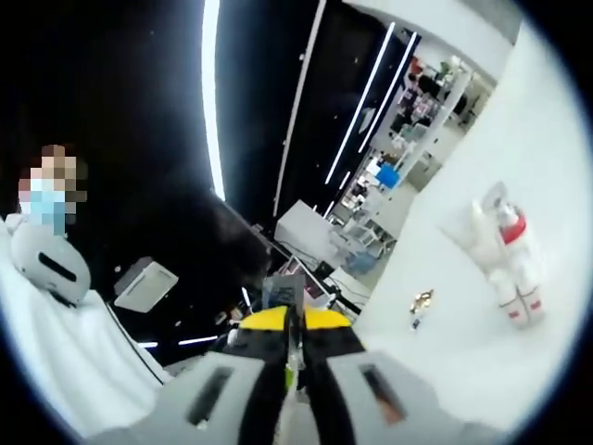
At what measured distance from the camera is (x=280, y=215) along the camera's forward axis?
5294 mm

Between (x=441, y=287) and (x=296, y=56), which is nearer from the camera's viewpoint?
(x=441, y=287)

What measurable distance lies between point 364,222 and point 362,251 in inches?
26.64

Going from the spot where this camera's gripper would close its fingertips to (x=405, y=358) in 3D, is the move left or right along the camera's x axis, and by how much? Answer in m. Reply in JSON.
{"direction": "right", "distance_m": 0.212}

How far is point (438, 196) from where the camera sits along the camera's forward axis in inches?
27.43

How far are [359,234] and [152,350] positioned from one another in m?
6.223

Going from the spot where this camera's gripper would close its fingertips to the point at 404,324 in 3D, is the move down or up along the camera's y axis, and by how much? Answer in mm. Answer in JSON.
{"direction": "down", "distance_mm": 199}

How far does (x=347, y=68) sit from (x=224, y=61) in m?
2.580

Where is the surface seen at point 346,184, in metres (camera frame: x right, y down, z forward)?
(1.628, -1.166, 5.835)

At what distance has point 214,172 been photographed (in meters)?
2.176

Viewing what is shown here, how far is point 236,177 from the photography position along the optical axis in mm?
2993

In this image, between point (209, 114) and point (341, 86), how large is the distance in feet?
9.513

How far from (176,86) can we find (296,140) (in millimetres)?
2517

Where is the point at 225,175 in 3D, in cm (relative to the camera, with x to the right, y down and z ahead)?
(-105.2, -69.4, 276.4)

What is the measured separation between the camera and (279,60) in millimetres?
1814

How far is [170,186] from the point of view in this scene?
2060mm

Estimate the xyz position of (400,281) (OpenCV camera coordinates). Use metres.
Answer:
(0.364, 0.206, 0.573)

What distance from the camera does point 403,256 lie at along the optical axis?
707 millimetres

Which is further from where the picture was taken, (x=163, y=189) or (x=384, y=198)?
(x=384, y=198)

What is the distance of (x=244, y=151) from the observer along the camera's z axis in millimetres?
2695

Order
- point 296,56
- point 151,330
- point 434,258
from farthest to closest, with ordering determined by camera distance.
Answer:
point 151,330
point 296,56
point 434,258

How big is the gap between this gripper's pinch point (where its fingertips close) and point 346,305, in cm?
87.9

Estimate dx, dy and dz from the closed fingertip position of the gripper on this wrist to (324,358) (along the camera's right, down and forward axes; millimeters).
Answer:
(0, -3, -68)

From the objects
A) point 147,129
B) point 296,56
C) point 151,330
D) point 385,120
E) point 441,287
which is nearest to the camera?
point 441,287

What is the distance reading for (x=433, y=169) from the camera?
2.916 meters

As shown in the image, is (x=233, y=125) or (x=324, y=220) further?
(x=324, y=220)

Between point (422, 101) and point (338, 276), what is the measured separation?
4238 mm
